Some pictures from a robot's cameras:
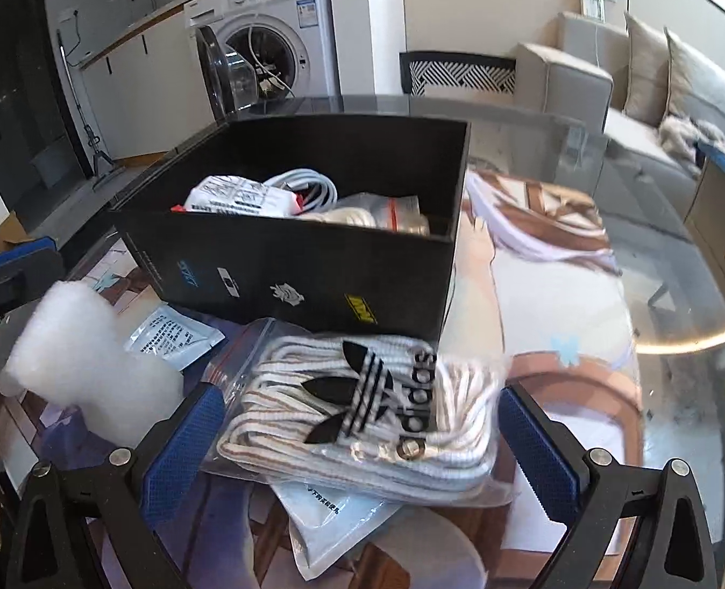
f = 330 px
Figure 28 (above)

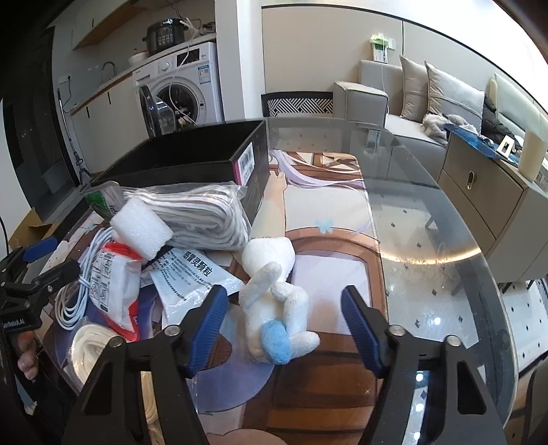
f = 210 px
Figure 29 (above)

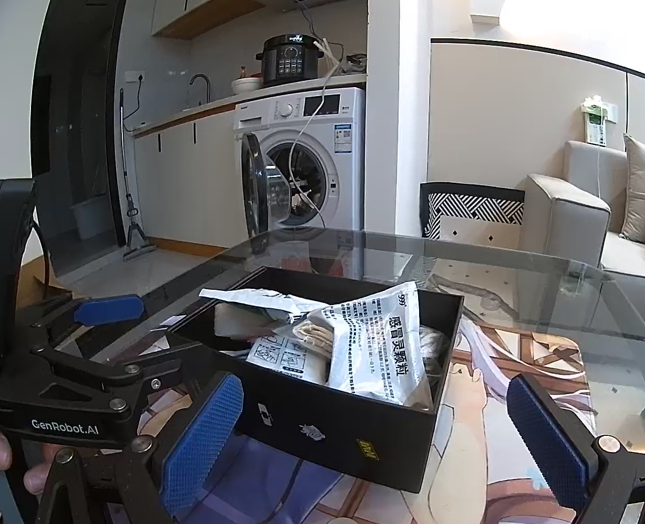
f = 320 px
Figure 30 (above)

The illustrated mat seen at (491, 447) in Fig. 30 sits 16.3 cm from the camera.
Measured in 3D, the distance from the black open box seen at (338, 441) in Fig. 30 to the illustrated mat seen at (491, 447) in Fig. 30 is 10.4 cm.
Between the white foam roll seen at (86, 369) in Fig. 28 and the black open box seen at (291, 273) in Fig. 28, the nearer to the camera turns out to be the white foam roll.
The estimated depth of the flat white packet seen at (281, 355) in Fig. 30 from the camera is 19.2 cm.
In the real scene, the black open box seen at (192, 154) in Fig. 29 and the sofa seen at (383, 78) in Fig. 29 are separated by 145.3 cm, point to point.
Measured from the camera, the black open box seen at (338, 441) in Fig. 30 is 15.3 cm away.
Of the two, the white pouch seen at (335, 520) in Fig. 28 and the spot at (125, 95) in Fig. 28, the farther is the spot at (125, 95) in Fig. 28.
